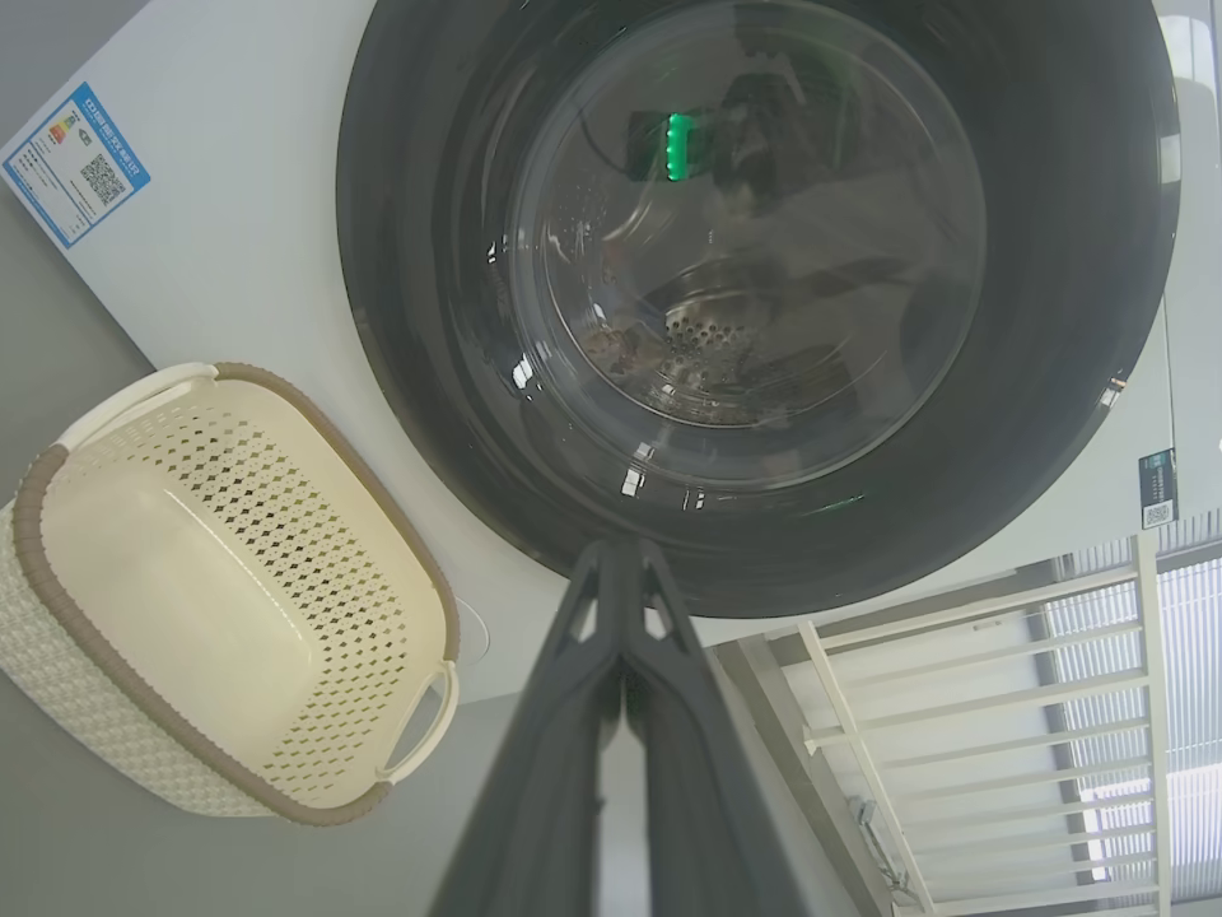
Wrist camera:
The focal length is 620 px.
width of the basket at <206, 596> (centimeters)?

28.2

